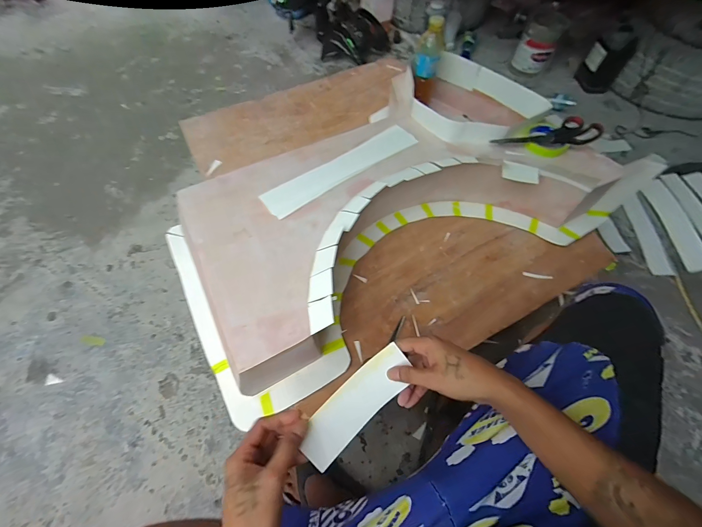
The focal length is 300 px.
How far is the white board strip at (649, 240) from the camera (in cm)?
99.6
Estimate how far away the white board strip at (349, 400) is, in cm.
38.5
